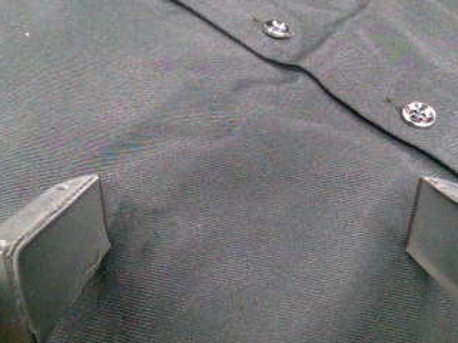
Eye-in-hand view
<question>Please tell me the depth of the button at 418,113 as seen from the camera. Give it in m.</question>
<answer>around 0.112 m</answer>
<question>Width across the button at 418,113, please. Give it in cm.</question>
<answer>around 1.2 cm</answer>
